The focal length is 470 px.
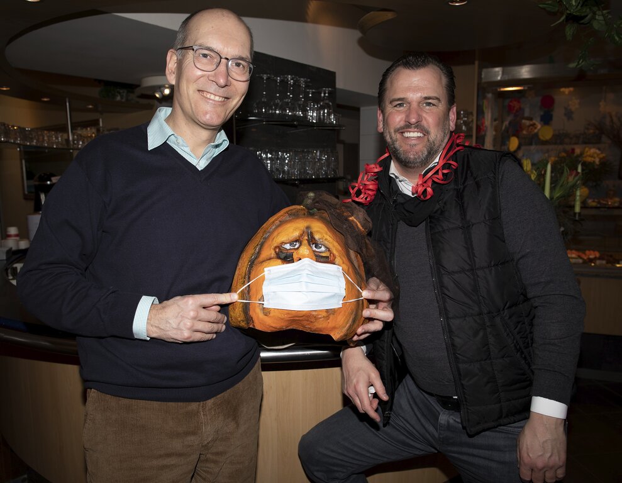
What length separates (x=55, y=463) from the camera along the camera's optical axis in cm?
264

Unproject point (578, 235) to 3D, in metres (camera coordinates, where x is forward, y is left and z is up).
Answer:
(5.12, -2.92, 0.07)

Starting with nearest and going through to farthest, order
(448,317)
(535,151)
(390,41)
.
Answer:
(448,317)
(390,41)
(535,151)

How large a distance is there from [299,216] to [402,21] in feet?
12.0

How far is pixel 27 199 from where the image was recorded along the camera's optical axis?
7.93 metres

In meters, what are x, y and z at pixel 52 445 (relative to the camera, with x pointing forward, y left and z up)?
(2.62, 1.44, -1.14)

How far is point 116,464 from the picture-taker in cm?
149

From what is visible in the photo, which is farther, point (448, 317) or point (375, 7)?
point (375, 7)

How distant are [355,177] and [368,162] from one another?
2326 mm

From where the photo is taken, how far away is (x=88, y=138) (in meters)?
6.18

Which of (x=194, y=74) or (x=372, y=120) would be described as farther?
(x=372, y=120)

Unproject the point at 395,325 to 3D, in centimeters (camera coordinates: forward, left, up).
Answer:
(182, -33, -33)

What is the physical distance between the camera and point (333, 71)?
552 centimetres

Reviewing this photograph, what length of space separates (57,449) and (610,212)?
5.73 m

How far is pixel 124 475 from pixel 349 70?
560cm

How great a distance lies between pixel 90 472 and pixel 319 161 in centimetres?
349

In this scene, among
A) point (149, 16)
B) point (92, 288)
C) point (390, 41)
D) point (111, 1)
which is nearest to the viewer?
point (92, 288)

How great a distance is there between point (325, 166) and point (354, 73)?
7.22 feet

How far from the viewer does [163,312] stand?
1315 mm

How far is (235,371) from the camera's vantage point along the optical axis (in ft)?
5.25

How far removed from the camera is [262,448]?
2260 millimetres

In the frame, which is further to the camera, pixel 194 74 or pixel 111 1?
pixel 111 1

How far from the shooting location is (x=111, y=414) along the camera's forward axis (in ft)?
4.87
